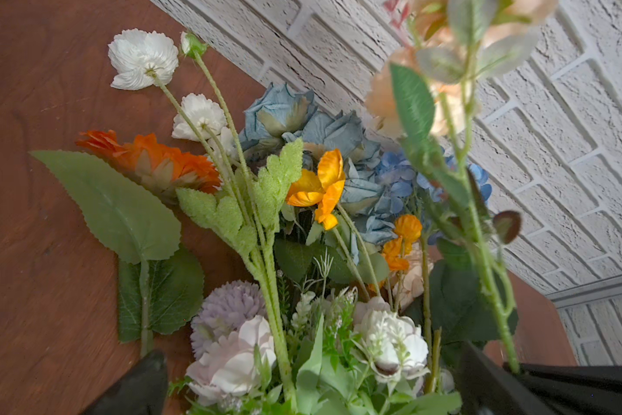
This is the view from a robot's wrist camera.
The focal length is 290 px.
Say the white bloom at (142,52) is blown rightward. Does it drift toward the edge or the middle of the image?
The middle.
Is the strip of image to the left of the white bloom narrower than the strip to its right?
Yes.
